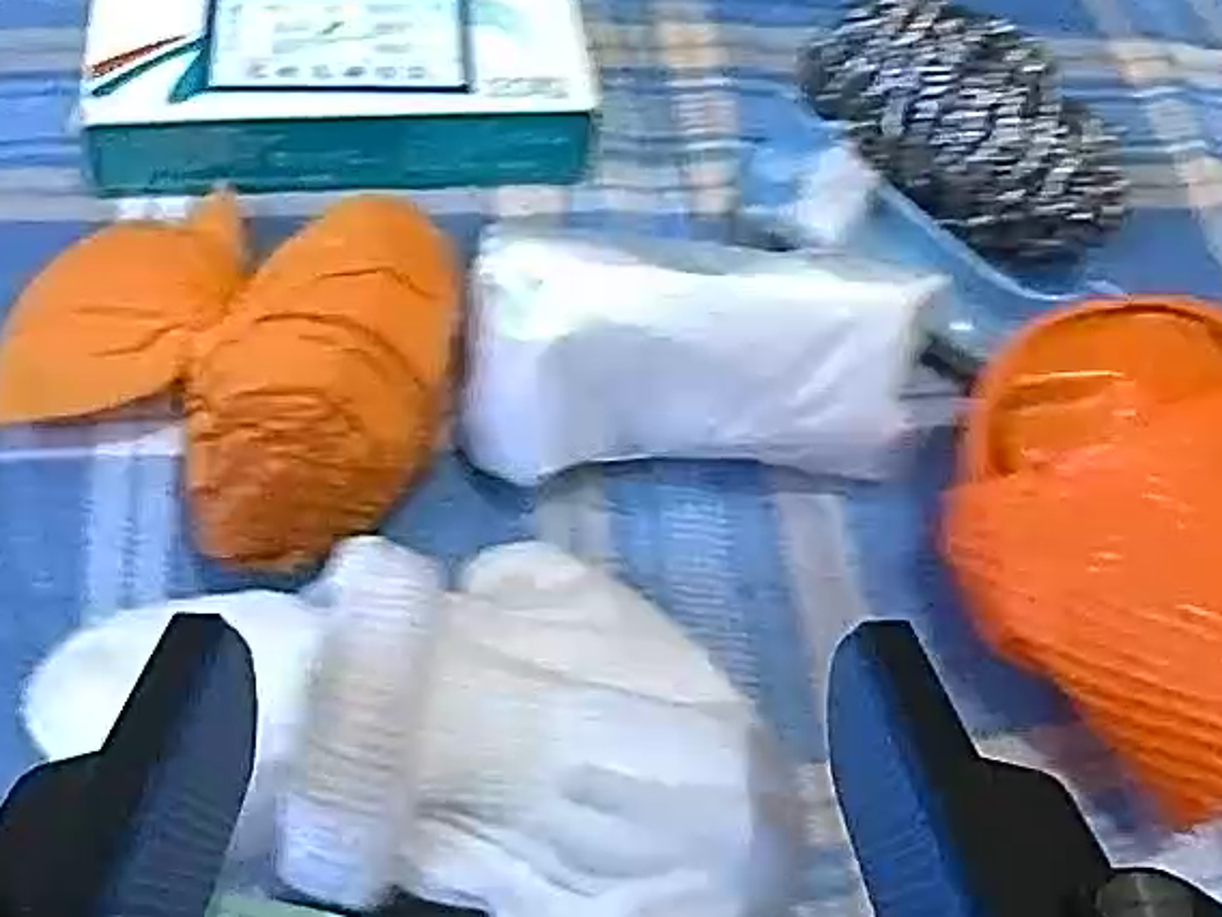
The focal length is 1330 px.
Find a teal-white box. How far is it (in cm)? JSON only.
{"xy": [338, 69], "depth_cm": 22.6}
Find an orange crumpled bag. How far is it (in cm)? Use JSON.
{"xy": [1177, 532], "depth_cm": 17.7}
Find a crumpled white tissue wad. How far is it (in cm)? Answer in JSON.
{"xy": [564, 769], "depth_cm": 13.1}
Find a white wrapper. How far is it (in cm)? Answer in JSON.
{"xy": [693, 349], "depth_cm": 18.9}
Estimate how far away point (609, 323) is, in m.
0.18
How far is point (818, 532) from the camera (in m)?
0.20
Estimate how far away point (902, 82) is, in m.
0.23
